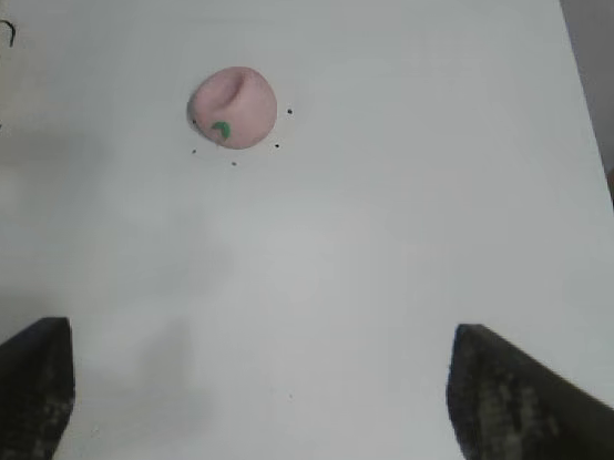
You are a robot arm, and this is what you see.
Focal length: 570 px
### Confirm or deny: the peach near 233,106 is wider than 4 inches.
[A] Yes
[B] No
B

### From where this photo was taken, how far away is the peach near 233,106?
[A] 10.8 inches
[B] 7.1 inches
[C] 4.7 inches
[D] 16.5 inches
D

